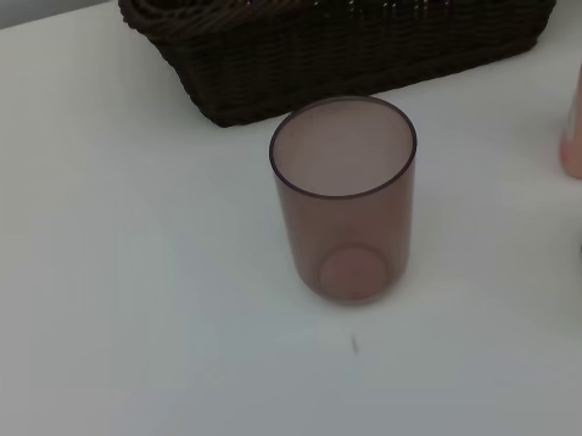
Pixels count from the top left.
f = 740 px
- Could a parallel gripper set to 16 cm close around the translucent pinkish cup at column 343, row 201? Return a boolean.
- True
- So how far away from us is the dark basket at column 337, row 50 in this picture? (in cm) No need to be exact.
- Roughly 46 cm
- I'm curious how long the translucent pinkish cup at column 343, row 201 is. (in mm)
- Roughly 108 mm
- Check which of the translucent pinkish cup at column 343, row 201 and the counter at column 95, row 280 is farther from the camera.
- The counter
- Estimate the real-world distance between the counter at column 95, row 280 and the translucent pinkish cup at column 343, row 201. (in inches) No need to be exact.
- Roughly 7 in
